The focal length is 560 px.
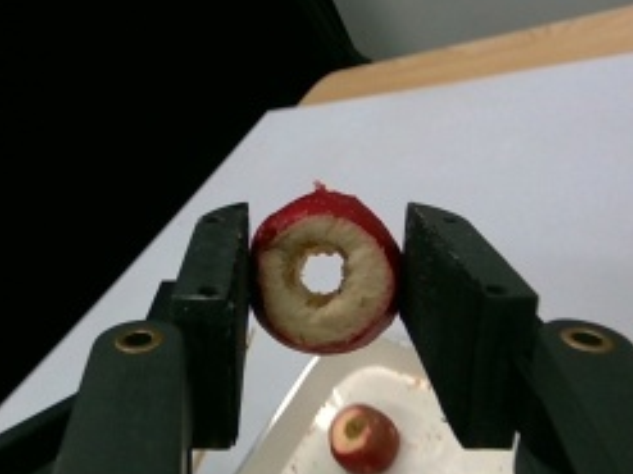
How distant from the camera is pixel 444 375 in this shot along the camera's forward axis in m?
0.082

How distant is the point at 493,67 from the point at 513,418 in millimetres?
443

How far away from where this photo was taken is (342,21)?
1.736 meters

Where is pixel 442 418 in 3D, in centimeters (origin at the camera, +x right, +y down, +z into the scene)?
(5.3, 7.7, 24.4)

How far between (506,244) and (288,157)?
0.281m

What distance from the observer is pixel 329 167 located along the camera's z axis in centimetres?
47.1

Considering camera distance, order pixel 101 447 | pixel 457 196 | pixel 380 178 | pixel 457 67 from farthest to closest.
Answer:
pixel 457 67, pixel 380 178, pixel 457 196, pixel 101 447

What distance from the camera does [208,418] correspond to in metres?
0.074

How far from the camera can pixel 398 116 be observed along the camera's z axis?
468mm

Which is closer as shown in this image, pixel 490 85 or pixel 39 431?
pixel 39 431

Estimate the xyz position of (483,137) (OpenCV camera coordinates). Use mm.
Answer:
(111, -67, 378)

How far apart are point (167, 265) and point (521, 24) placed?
1.450m

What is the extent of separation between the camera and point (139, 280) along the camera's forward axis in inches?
20.52

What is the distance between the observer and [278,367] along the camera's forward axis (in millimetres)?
332

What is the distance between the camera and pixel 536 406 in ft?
0.222

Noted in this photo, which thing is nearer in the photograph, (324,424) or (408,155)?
(324,424)

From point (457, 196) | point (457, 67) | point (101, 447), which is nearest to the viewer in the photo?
point (101, 447)

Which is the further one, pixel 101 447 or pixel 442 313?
pixel 442 313

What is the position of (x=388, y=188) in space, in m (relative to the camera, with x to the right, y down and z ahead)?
(0.050, -0.035, 0.400)

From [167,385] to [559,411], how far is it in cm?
4.2

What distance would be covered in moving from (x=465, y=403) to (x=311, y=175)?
1.354 ft

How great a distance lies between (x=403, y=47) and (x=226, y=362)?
6.243ft

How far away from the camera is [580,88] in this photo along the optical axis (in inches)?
14.07
